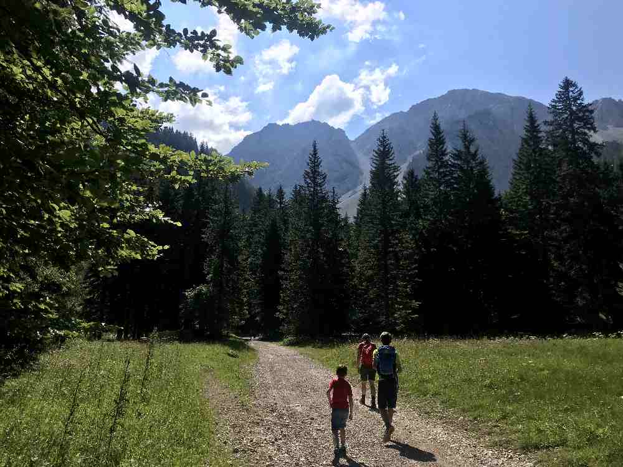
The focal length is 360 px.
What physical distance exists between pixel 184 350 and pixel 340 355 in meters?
9.10

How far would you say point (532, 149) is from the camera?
43312 mm

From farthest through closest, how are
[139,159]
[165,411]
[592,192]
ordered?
1. [592,192]
2. [165,411]
3. [139,159]

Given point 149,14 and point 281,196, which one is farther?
point 281,196

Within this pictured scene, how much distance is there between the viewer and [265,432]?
9.23 metres

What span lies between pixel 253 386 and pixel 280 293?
27.5 m

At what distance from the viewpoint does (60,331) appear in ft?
12.7

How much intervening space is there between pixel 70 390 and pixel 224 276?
26754mm

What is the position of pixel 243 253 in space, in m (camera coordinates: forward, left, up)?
(49.81, 9.39, -2.70)

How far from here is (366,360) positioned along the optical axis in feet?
40.0

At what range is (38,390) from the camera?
9.53 metres

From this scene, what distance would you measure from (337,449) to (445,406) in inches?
202

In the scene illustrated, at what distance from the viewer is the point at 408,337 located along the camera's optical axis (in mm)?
27016

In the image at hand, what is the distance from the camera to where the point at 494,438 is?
8.61 metres

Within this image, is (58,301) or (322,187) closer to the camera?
(58,301)

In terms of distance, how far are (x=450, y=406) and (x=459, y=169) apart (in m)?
35.5

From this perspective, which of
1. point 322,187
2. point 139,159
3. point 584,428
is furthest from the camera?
point 322,187

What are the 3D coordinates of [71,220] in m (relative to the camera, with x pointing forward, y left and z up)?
(3.88, 2.57, 0.14)

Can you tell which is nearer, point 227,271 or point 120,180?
point 120,180

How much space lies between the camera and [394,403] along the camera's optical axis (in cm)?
852

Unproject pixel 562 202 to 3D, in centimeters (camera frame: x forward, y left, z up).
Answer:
(3322, -2308, 289)

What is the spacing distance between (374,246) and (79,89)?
36.4 metres

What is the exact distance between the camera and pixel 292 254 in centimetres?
4100
